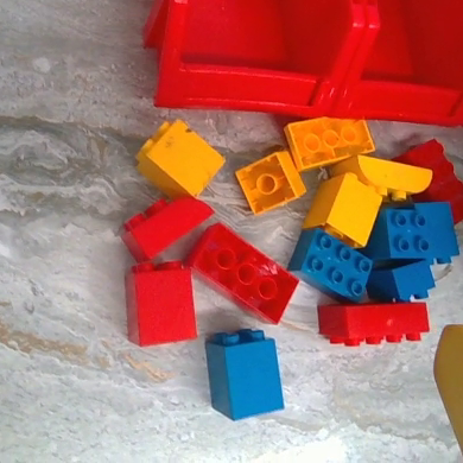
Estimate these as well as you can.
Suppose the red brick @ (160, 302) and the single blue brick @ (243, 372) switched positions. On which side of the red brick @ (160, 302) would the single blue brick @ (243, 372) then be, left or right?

left

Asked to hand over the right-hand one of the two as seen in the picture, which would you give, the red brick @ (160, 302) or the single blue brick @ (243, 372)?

the single blue brick

